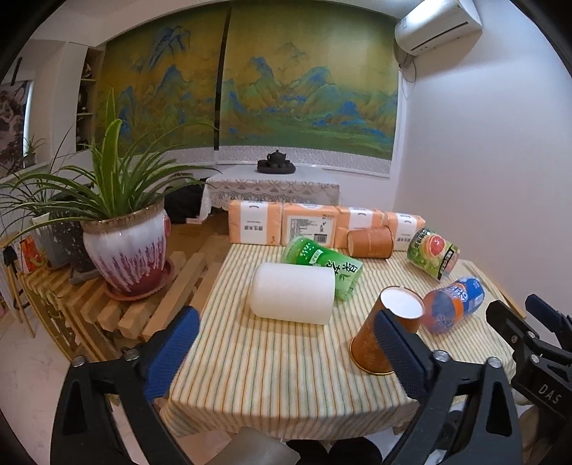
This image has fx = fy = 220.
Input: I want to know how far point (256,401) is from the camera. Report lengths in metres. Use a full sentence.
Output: Relative to the camera, point (256,401) sits at a depth of 0.171 m.
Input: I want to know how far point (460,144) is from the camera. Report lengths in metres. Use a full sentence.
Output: Relative to the camera, point (460,144) sits at a depth of 0.886 m.
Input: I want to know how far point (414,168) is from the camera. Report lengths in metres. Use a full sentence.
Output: Relative to the camera, point (414,168) sits at a depth of 1.437 m.
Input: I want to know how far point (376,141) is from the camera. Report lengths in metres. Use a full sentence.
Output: Relative to the camera, point (376,141) sits at a depth of 1.578 m.
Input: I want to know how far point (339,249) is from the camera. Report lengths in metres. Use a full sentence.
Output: Relative to the camera, point (339,249) sits at a depth of 0.469 m.
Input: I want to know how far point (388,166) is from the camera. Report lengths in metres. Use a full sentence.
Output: Relative to the camera, point (388,166) sits at a depth of 1.672 m.
